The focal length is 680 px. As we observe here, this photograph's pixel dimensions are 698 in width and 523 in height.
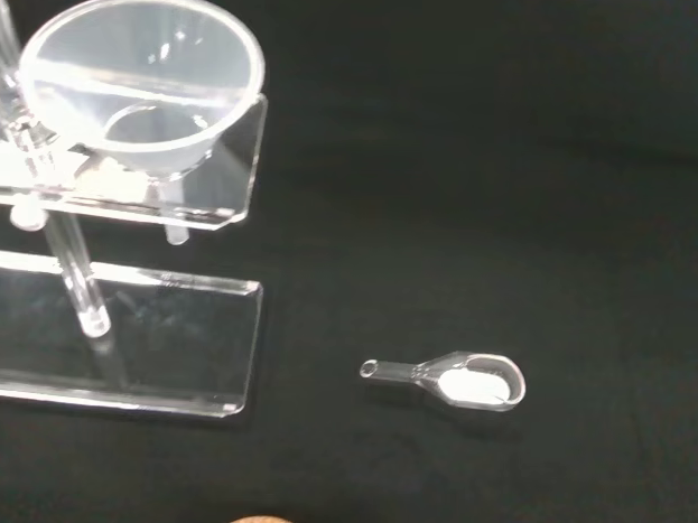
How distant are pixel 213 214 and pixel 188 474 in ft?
0.62

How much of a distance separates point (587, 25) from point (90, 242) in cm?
53.9

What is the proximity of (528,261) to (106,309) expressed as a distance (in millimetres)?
306

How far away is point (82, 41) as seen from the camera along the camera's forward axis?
290mm

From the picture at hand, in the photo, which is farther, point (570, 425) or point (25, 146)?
point (570, 425)

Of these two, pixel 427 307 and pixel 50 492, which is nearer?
pixel 50 492

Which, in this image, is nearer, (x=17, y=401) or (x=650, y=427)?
(x=17, y=401)

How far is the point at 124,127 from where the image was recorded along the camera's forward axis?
293 millimetres

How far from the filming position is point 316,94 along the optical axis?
1.967ft

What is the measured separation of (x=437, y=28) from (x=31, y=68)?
48.2 centimetres

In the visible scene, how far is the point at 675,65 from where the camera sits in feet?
2.28

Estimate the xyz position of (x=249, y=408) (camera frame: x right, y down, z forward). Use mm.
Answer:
(-62, 92, 428)

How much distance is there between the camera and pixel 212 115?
0.29 metres

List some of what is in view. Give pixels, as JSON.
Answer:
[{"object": "small clear scoop", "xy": [457, 380]}]

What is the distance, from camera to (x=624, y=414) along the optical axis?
1.513 feet

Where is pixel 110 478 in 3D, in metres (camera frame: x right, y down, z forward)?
(-0.136, 0.124, 0.393)

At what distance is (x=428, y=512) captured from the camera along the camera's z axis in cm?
40.7

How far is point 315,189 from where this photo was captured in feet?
1.76
